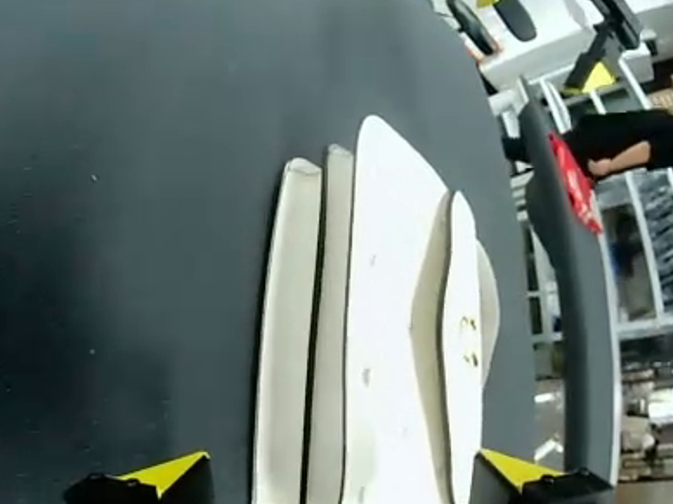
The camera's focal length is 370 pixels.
From where this photo was taken, how far away is the bag at x=373, y=326?
[a] 44.9 centimetres [b] 20.8 centimetres [c] 30.6 centimetres [d] 14.2 centimetres
[d]
From where this photo was taken, how far away is the point at x=203, y=64?
[a] 8.9 centimetres [b] 41.8 centimetres [c] 19.3 centimetres [d] 90.7 centimetres
[c]
From where this photo was taken, how far away is the point at x=297, y=142?
[a] 22.6 centimetres [b] 12.6 centimetres [c] 7.0 centimetres
[a]
From where this photo was taken, how far away is the point at x=130, y=177?
[a] 6.1 centimetres [b] 9.5 centimetres [c] 14.8 centimetres [d] 3.9 centimetres
[c]
